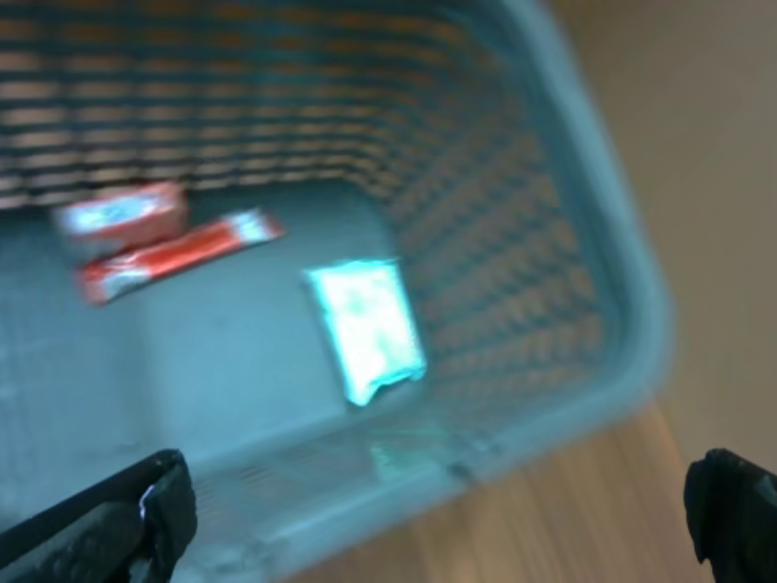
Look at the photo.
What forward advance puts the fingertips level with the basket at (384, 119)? Approx. 38.9 centimeters.
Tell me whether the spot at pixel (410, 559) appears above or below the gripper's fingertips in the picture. Below.
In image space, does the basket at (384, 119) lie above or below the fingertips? Above.
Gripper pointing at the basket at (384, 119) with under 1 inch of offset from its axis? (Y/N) N.
